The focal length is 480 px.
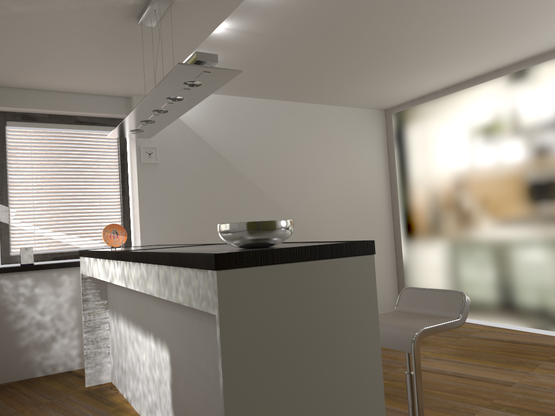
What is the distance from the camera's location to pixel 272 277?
1614 mm

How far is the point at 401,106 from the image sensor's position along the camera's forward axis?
20.8 ft

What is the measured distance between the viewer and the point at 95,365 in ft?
13.2

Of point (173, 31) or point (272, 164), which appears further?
point (272, 164)

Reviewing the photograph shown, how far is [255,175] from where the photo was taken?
553cm

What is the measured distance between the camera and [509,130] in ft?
16.4

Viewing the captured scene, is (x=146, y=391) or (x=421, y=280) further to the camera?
(x=421, y=280)

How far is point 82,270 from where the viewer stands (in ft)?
13.0

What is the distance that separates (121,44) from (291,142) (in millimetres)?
2605

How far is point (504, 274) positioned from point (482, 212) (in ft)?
2.34

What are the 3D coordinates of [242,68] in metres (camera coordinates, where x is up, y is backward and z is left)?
(1.33, -4.57, 0.33)

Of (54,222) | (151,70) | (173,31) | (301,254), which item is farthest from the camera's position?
(54,222)

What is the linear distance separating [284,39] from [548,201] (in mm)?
2984

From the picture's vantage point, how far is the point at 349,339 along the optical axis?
1.75m

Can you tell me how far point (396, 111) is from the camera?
6.43m

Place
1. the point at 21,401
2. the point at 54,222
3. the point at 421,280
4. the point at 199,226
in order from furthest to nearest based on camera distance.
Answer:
1. the point at 421,280
2. the point at 199,226
3. the point at 54,222
4. the point at 21,401

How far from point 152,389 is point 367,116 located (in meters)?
4.64

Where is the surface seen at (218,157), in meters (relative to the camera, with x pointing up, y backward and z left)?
(0.56, -5.32, 0.65)

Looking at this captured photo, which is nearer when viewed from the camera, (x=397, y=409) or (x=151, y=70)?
(x=397, y=409)

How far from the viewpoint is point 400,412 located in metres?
3.04

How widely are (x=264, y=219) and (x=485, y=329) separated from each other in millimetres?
2686

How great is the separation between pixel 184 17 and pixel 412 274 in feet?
14.4

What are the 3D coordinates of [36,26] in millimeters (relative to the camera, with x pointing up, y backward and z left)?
(1221, -3238, 1623)
